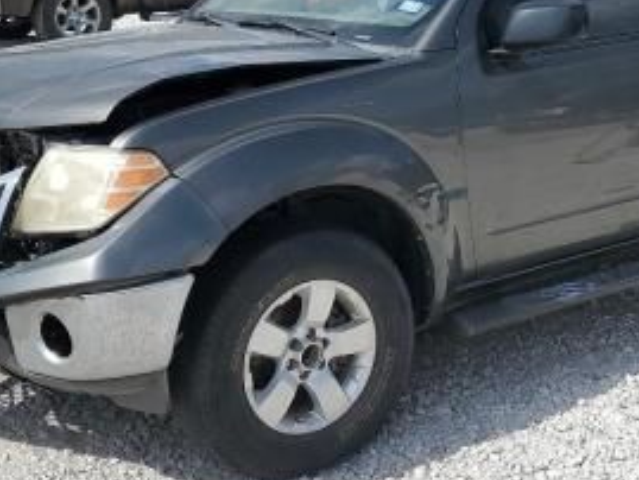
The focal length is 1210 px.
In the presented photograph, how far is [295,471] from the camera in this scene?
3.64 meters

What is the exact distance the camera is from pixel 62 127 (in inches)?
139

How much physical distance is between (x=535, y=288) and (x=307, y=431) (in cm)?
104

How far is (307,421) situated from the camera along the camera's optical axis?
3.67m

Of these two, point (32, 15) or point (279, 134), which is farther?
point (32, 15)

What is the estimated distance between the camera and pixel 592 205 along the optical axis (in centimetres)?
421

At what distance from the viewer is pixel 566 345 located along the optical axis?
463cm

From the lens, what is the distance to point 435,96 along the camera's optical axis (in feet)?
12.4

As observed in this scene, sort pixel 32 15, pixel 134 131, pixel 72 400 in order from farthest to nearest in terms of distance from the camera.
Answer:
1. pixel 32 15
2. pixel 72 400
3. pixel 134 131

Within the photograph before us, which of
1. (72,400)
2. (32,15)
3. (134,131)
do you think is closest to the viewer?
(134,131)

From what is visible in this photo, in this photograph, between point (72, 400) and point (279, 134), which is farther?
point (72, 400)

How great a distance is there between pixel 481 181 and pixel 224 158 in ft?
3.04

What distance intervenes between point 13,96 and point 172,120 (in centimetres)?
57

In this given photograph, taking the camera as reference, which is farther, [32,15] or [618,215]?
[32,15]

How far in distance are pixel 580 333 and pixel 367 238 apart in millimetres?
1401

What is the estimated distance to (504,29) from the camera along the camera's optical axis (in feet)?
12.6

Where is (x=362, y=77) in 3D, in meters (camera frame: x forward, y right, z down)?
(3.69, 0.13, -0.50)

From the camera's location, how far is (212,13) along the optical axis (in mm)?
4736

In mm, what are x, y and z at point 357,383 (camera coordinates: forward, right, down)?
(3701, 118, 433)

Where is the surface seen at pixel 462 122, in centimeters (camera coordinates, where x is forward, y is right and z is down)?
(383, 46, -38)

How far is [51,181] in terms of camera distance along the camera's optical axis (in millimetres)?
3491

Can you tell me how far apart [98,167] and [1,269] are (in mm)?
393

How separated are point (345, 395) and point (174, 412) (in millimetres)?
509
